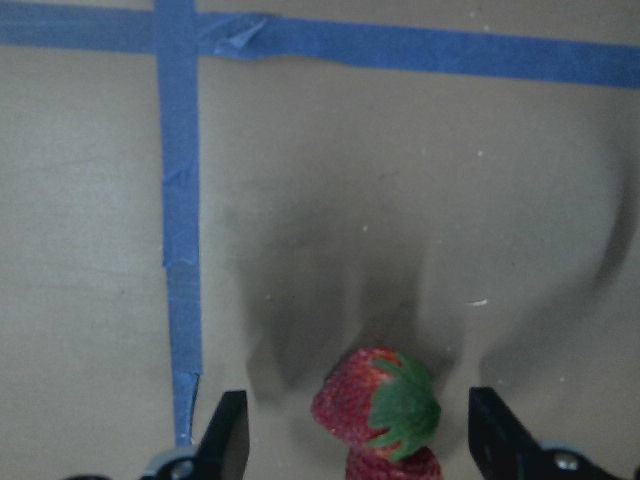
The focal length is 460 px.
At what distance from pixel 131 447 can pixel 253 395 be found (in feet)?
0.166

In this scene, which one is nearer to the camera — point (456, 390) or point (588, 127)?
point (588, 127)

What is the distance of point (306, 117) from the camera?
12.2cm

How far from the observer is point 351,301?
0.144 metres

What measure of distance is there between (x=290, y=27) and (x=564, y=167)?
82mm

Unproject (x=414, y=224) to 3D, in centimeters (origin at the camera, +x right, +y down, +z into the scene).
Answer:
(2.7, -0.5, 13.4)

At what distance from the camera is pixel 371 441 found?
125 millimetres

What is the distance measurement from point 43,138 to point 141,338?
6.6cm

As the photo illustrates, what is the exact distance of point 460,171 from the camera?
0.128 m

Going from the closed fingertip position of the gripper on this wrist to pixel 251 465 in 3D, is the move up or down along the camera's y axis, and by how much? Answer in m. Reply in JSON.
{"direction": "down", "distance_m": 0.024}

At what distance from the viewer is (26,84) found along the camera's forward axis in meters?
0.119

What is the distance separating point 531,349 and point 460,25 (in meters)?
0.101

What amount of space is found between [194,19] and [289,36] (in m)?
0.023

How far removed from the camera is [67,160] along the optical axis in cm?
12.6

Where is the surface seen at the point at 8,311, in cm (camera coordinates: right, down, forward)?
(-9.8, 2.2, 14.4)

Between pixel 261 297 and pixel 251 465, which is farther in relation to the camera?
pixel 251 465

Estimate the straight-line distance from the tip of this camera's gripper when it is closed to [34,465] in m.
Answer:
0.120

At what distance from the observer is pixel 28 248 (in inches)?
5.36

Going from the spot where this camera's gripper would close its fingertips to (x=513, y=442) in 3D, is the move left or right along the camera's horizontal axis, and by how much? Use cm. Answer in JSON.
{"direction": "right", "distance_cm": 3.6}

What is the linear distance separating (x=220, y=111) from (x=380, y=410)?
9.0cm

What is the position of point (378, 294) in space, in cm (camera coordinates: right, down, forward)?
(1.7, 1.6, 14.3)

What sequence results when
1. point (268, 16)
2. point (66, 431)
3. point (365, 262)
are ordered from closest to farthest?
point (268, 16), point (365, 262), point (66, 431)

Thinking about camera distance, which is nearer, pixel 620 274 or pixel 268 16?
pixel 268 16

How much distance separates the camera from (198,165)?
0.417 feet

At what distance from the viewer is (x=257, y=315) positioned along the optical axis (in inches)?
5.71

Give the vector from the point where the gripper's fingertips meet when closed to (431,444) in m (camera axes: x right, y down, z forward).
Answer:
(0.027, 0.015, 0.006)

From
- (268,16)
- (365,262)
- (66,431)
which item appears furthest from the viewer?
(66,431)
